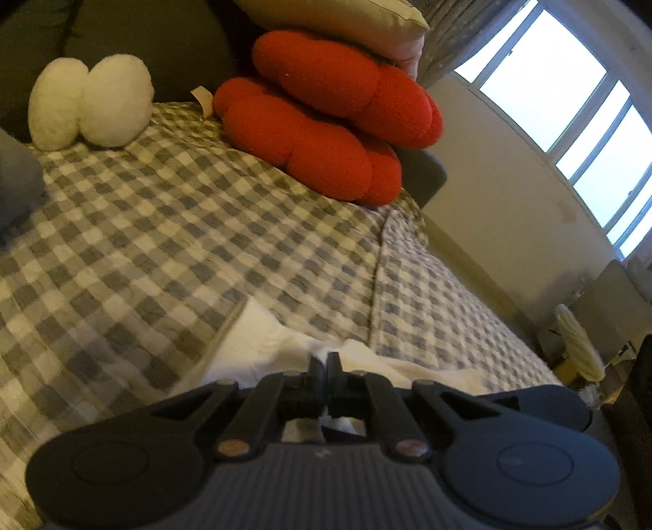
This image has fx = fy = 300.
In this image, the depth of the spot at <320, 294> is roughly 28 centimeters.
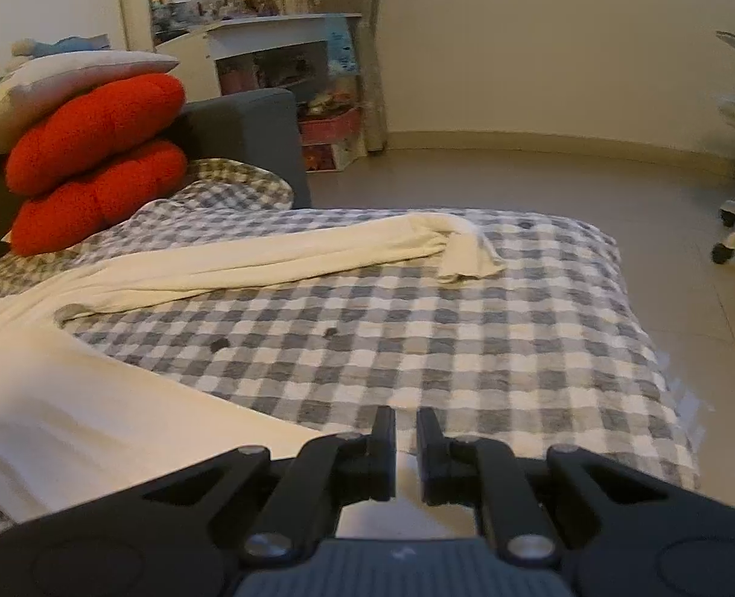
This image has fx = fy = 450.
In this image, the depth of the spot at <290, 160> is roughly 88 centimeters.
